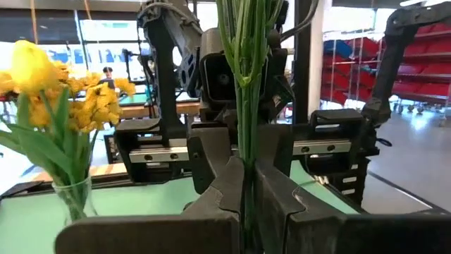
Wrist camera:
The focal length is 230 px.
Operator: width of the flower at (33, 70)?
Robot: 3.6 cm
Operator: I want to know how far the flower at (33, 70) is from the camera.
Robot: 20.9 cm
